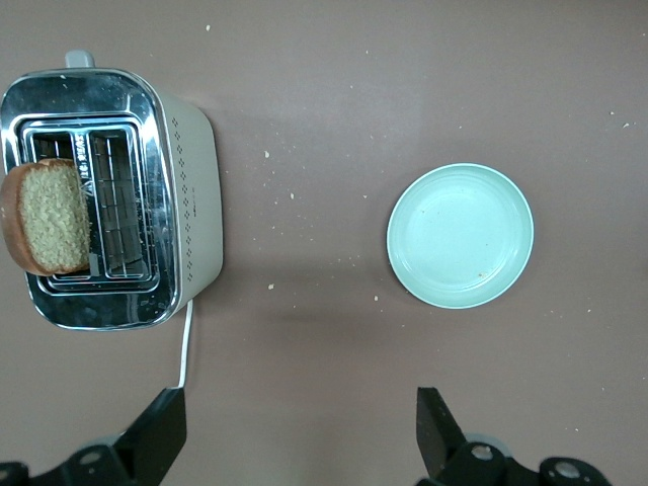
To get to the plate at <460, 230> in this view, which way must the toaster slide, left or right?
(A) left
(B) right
(B) right
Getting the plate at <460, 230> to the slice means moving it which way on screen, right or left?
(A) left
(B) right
(A) left
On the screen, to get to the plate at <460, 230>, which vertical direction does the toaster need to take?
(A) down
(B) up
(A) down
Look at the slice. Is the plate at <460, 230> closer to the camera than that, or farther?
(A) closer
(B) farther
(B) farther
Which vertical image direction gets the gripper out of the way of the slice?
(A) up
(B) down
(B) down
